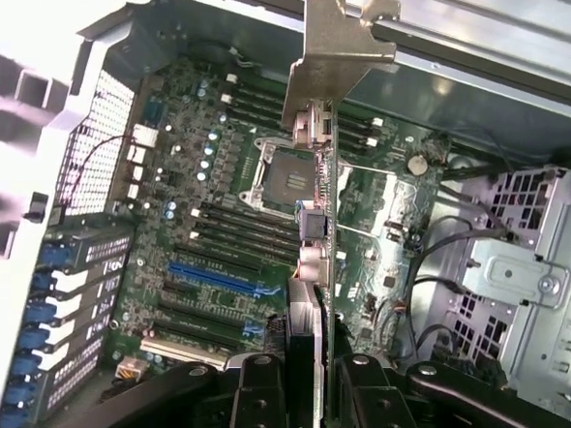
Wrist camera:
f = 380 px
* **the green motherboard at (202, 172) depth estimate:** 38 cm
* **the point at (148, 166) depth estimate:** 37 cm
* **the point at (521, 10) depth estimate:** 40 cm
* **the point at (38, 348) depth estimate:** 28 cm
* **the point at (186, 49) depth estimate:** 35 cm
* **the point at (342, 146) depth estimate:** 38 cm
